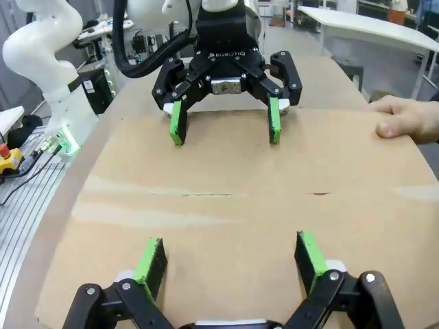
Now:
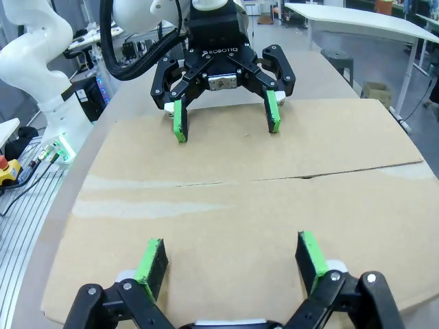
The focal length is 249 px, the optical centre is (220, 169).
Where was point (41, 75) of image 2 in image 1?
[48, 64]
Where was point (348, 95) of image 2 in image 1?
[357, 106]
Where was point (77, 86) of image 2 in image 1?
[85, 76]
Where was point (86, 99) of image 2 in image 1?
[93, 90]
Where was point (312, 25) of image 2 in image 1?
[325, 30]
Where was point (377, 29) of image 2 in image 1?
[390, 38]
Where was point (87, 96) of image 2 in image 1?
[94, 88]
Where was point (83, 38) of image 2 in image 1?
[93, 28]
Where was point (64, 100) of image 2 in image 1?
[71, 91]
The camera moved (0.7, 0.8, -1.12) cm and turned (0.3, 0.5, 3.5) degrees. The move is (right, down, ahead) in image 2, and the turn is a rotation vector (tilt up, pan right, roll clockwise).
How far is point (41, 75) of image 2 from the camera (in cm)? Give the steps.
Match in image 1: (48, 64)
Lens distortion: too large to triangulate
Estimated depth: about 45.0 cm
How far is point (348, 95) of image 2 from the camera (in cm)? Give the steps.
Match in image 1: (357, 106)
Lens distortion: too large to triangulate
Estimated depth: about 48.7 cm
